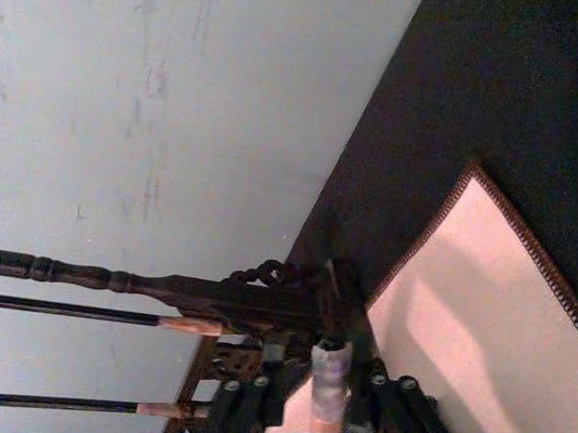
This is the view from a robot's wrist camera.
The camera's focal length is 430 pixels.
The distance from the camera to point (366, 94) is 35 centimetres.
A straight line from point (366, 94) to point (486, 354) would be 23 centimetres long.
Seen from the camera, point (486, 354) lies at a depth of 19 centimetres.
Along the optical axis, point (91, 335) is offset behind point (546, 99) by 37 centimetres.
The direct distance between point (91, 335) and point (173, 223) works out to 24 centimetres.
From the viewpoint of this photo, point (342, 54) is 33 centimetres away.
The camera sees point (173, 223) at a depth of 44 centimetres.
